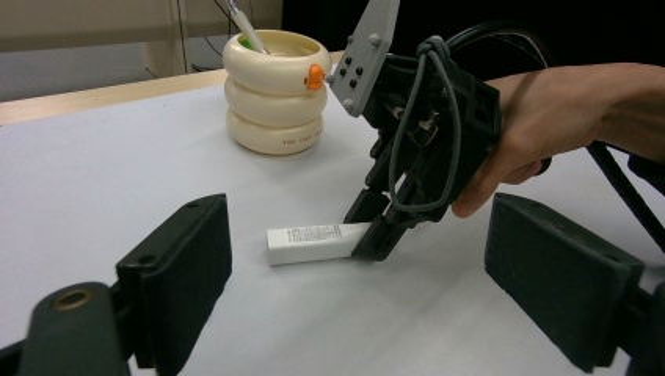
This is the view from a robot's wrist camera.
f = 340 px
- longest dimension the stick
- I'd say 6.5 centimeters.
- For my lab report, what is the width of the stick?
- About 2.3 centimeters across.
- How far back from the lens is the stick?
- It's 23.7 centimeters away.
